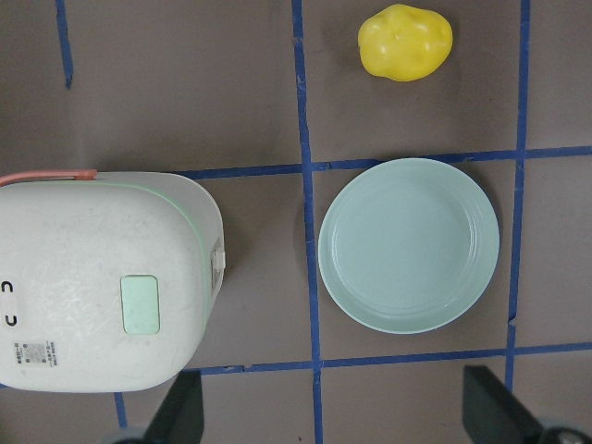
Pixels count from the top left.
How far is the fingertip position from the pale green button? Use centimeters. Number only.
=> 19.4
